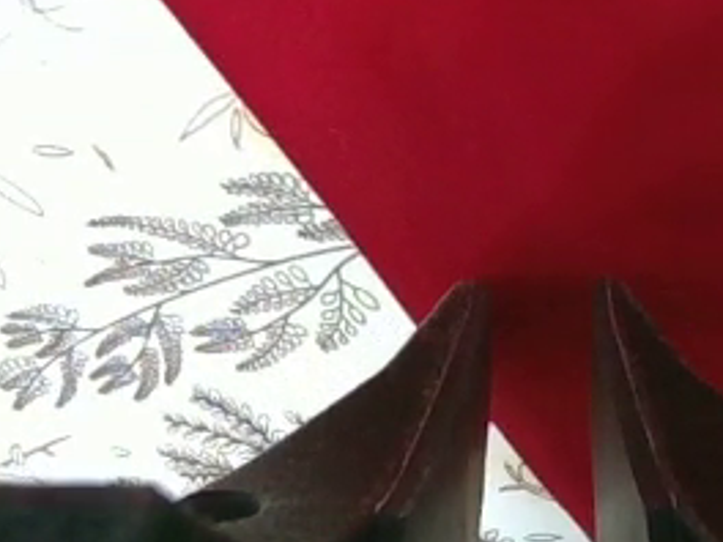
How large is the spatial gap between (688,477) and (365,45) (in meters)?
0.083

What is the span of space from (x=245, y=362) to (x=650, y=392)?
0.348 ft

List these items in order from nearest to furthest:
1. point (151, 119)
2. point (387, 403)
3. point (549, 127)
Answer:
point (387, 403)
point (549, 127)
point (151, 119)

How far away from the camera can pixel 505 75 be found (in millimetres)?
140

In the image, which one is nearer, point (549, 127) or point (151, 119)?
point (549, 127)

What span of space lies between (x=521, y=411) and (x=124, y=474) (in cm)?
9.0

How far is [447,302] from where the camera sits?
0.444ft

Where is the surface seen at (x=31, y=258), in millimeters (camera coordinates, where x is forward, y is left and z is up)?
(199, 56, 3)

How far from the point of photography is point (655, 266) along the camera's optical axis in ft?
0.488

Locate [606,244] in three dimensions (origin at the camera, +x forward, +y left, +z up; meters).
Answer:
(0.149, -0.035, 0.004)

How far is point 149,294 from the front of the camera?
0.637 ft

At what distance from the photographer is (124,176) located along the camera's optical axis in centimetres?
18.0

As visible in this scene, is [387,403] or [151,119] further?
[151,119]

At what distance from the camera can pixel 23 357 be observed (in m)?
0.216

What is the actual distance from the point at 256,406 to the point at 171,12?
77 mm

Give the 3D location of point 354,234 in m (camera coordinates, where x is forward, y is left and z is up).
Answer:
(0.164, 0.001, 0.006)

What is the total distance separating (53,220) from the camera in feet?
0.630

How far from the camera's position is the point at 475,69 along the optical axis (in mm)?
141

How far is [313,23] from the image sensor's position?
0.146m

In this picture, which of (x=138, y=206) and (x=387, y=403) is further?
(x=138, y=206)

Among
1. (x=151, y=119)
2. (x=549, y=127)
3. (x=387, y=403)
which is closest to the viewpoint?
(x=387, y=403)

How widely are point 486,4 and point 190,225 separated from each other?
0.068 meters

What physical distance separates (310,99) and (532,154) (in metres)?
0.032
